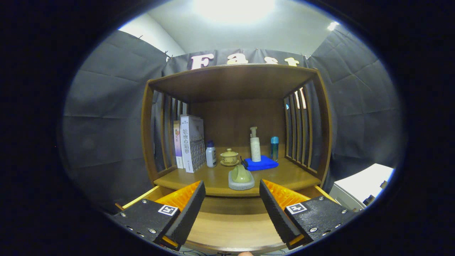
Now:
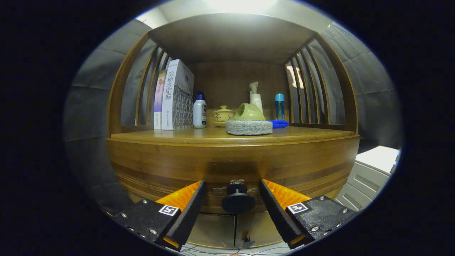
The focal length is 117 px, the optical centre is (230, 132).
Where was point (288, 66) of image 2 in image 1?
[286, 101]
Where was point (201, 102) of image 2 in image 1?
[211, 149]
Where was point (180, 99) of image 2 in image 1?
[195, 148]
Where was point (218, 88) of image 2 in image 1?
[225, 127]
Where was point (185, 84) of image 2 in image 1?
[196, 134]
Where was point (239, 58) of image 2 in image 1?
[241, 97]
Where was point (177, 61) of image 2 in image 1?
[187, 118]
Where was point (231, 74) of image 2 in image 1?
[235, 113]
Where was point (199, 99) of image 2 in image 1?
[209, 146]
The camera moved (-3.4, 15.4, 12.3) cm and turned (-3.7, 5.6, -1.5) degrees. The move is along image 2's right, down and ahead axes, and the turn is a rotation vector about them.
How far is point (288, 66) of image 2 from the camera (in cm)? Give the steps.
Same point in image 1: (286, 101)
Lens distortion: too large to triangulate
Depth ≈ 41.7 cm
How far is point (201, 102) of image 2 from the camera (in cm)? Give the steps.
Same point in image 1: (211, 149)
Lens distortion: too large to triangulate
Depth ≈ 34.6 cm
